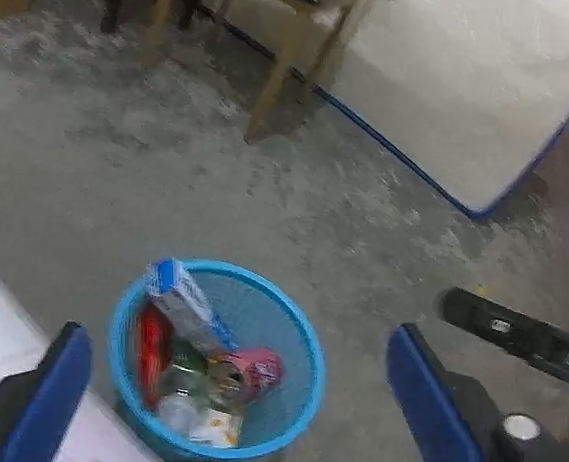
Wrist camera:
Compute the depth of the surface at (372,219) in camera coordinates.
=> ~1.115 meters
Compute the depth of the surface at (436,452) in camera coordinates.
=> ~0.083 meters
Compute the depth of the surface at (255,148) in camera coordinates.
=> ~1.105 meters
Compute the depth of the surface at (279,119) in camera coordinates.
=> ~1.225 meters
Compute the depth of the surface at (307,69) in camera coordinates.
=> ~1.366 meters
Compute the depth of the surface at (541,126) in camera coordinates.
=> ~1.093 meters
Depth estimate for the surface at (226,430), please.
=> ~0.524 meters
